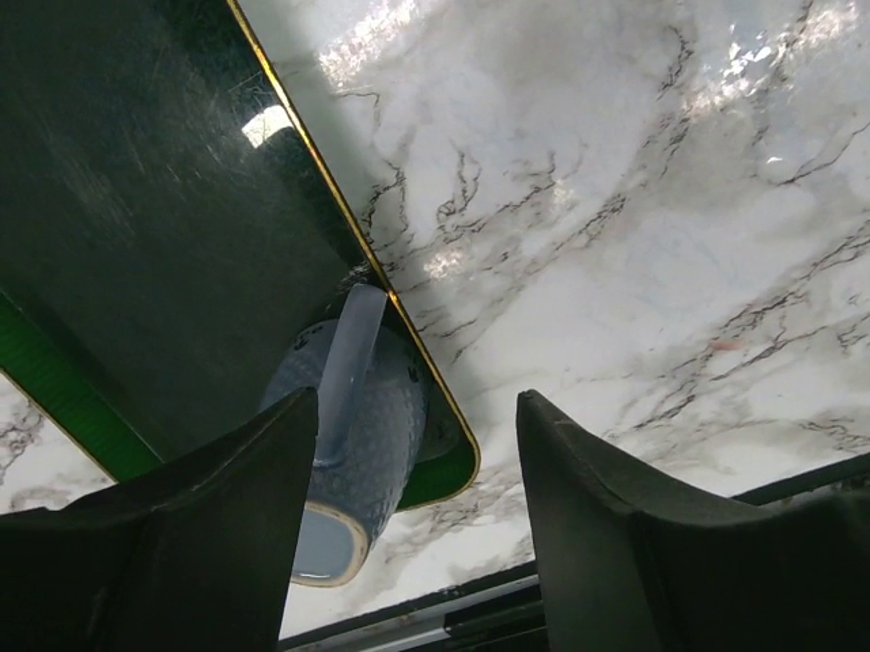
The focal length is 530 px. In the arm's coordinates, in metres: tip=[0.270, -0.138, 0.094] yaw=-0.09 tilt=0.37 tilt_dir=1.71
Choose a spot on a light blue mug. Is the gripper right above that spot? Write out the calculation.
Light blue mug: at (340, 508)
Going straight down, the gripper lands at: (440, 282)
Error right in the image ~ -0.023 m
Error up in the image ~ -0.036 m
Image right, in the arm's axes = (cos(yaw), sin(yaw)) = (cos(-0.09), sin(-0.09)) = (0.996, -0.090)
Image up, in the arm's axes = (-sin(yaw), cos(yaw)) = (0.090, 0.996)
Move = error right * image right + error up * image up = -0.023 * (0.996, -0.090) + (-0.036) * (0.090, 0.996) = (-0.026, -0.034) m
Target = tip + move = (0.270, -0.138) + (-0.026, -0.034) = (0.244, -0.172) m
Length of the move = sqrt((-0.026)**2 + (-0.034)**2) = 0.043 m
Lined up (within 0.02 m)? 0.043 >= 0.02, so no
